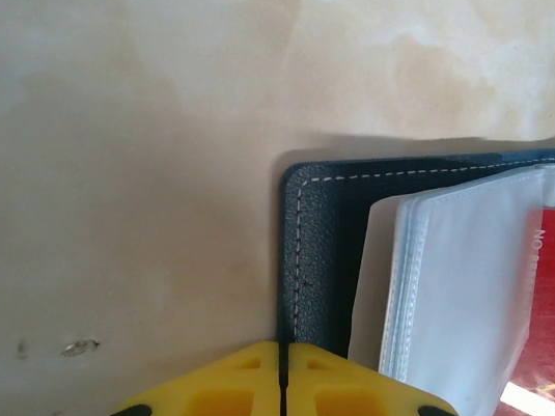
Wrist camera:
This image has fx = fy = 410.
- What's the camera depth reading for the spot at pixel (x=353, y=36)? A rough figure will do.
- roughly 8 centimetres
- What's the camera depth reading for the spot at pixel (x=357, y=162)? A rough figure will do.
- roughly 9 centimetres
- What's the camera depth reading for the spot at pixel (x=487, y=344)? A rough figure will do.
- roughly 10 centimetres
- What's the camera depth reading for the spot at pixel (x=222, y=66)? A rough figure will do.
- roughly 7 centimetres
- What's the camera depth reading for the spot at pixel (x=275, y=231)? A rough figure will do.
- roughly 9 centimetres
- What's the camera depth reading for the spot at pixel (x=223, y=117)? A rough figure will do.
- roughly 8 centimetres
